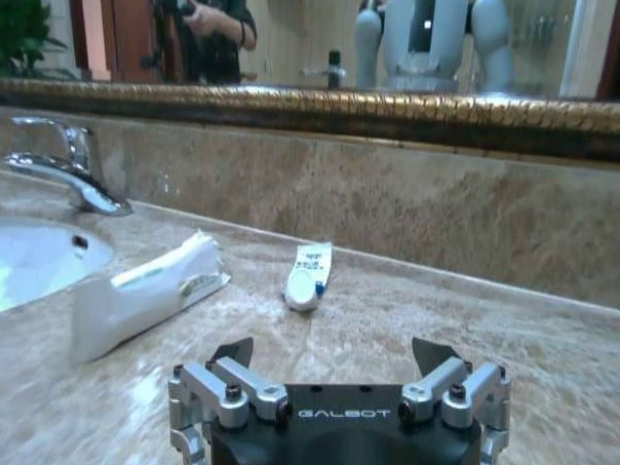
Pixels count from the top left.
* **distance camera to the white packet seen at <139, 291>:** 30.0 centimeters
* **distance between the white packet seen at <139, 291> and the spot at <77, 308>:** 4.8 centimeters
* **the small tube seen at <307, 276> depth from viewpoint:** 34.9 centimeters
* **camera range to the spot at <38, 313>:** 32.8 centimeters
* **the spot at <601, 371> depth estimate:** 28.9 centimeters
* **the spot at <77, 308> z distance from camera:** 26.1 centimeters
